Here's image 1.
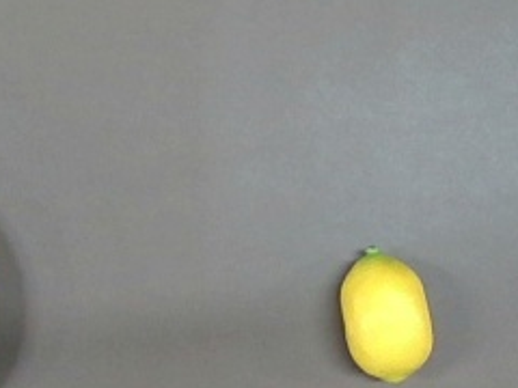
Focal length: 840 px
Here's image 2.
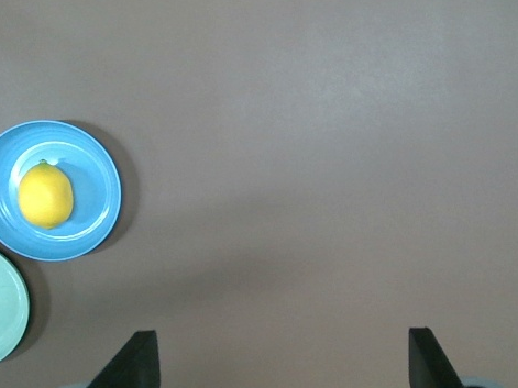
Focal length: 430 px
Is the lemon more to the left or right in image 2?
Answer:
Left.
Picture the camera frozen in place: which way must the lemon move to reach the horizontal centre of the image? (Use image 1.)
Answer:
Left.
